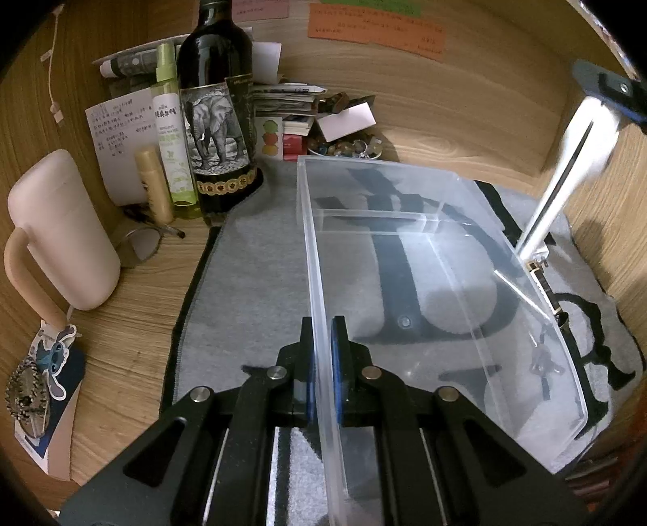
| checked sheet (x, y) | Not in frame |
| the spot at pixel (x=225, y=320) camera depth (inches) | 7 |
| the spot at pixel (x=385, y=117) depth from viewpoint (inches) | 14 |
